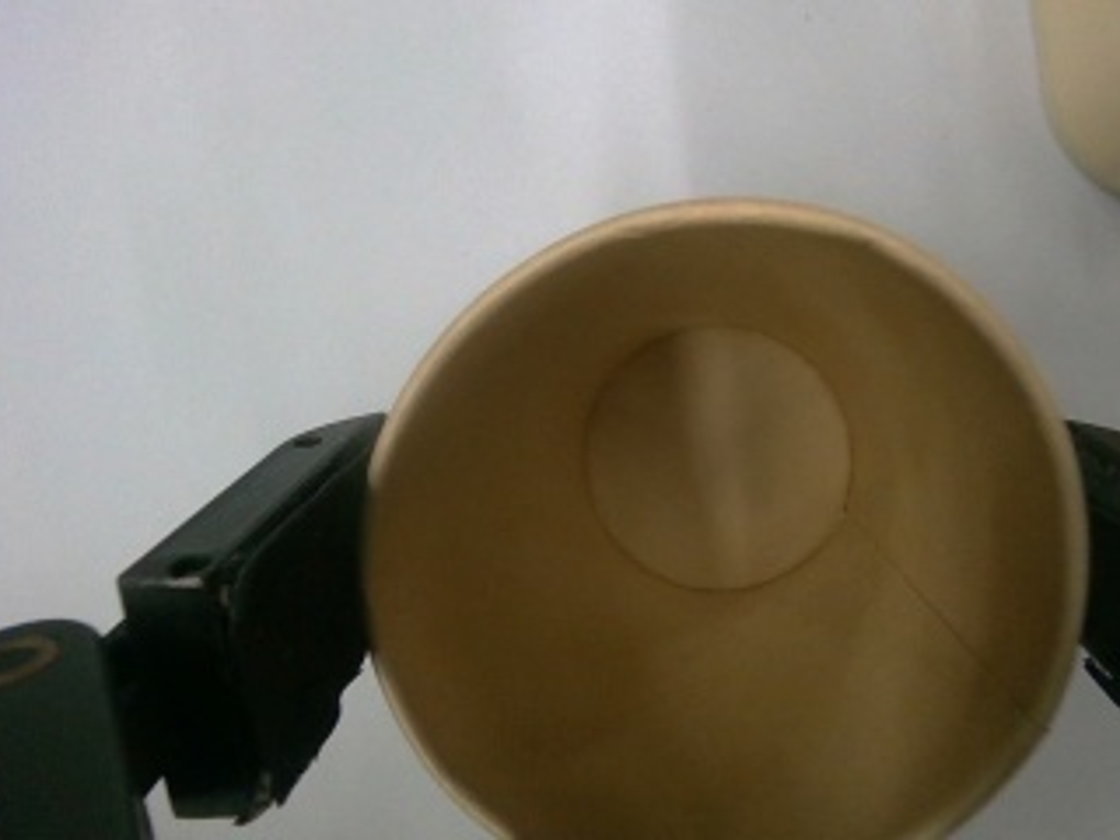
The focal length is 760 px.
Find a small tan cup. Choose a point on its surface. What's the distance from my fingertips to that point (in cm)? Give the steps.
Where the fingertips would meet: at (696, 464), depth ≈ 11.2 cm
Small tan cup: at (726, 561), depth ≈ 15.4 cm
Forward = object depth - fingertip depth = 15.4 - 11.2 = 4.2 cm
Right of the fingertips ≈ 0.9 cm
Down from the fingertips ≈ 2.2 cm
Total distance = sqrt(forward^2 + right^2 + down^2) = sqrt(4.2^2 + 0.9^2 + 2.2^2) = 4.8 cm
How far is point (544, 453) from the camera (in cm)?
11.6
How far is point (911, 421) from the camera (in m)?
0.095
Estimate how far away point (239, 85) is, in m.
0.163
